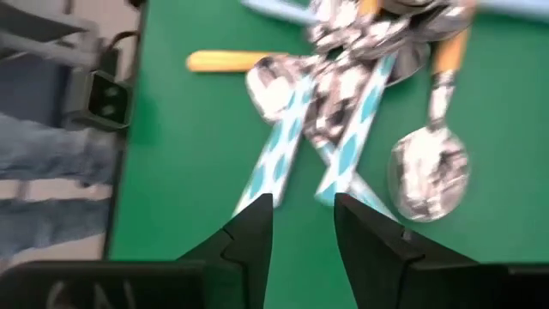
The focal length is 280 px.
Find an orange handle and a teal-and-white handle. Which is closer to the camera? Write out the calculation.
Orange handle: at (204, 60), depth: about 24.8 cm
Teal-and-white handle: at (273, 166), depth: about 19.8 cm
Comparison: 19.8 < 24.8
Answer: teal-and-white handle
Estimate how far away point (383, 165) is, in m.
0.185
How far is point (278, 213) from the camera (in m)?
0.201
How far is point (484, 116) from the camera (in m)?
0.171
